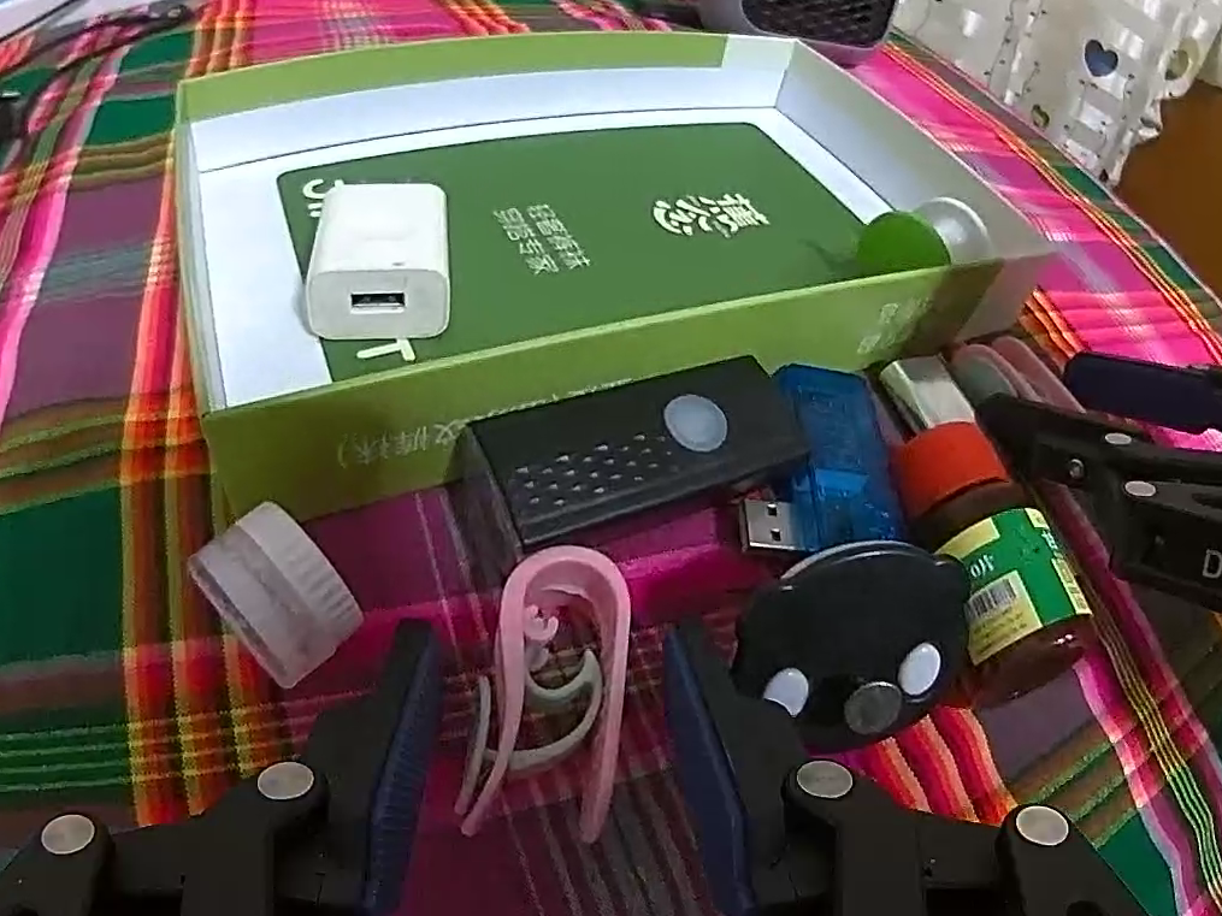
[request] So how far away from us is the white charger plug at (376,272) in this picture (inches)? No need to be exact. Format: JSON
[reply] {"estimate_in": 6}
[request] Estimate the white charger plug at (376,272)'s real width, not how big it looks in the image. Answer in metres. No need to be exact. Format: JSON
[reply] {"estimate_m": 0.03}
